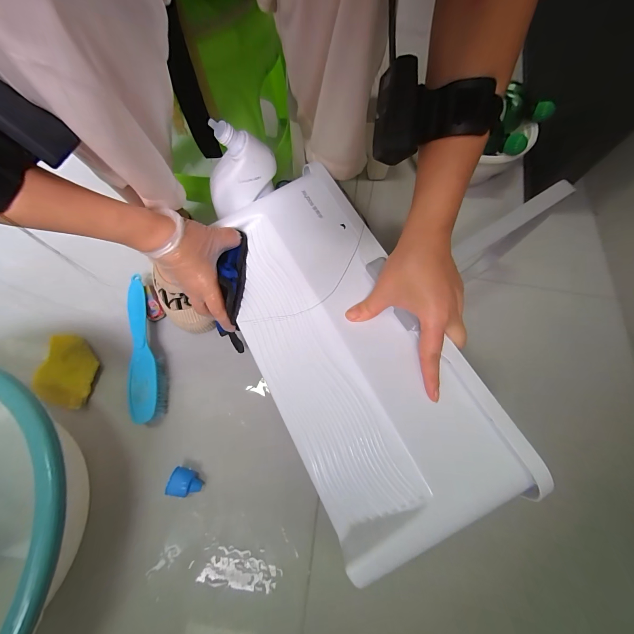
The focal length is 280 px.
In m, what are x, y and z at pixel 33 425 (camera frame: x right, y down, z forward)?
(-0.275, 0.106, 0.268)

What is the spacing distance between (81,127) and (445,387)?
360 mm

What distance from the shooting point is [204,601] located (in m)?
0.34

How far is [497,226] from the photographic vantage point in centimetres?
31.1

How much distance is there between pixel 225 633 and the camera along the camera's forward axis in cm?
32.7

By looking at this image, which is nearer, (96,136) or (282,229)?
(96,136)

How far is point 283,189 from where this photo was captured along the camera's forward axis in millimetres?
355

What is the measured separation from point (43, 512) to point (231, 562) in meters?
0.22

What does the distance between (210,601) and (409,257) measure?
0.46 meters

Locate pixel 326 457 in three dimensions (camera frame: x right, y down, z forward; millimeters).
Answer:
(10, 146, 287)

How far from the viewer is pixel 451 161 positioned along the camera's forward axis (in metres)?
0.23

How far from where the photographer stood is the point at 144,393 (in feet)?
1.25

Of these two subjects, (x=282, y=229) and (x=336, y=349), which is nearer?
(x=336, y=349)

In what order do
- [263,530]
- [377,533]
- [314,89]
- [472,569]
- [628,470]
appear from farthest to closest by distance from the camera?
1. [472,569]
2. [628,470]
3. [263,530]
4. [314,89]
5. [377,533]

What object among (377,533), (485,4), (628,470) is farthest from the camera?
(628,470)

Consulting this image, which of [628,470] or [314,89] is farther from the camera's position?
[628,470]

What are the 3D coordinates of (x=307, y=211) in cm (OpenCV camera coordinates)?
(-1.1, -13.0, 34.1)

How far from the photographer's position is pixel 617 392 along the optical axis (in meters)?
0.47

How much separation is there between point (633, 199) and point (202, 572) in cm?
104.9

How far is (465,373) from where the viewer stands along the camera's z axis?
0.871 feet

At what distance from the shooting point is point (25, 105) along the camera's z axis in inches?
7.66

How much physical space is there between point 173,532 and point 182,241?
36.4 cm

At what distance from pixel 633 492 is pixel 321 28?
0.73 metres
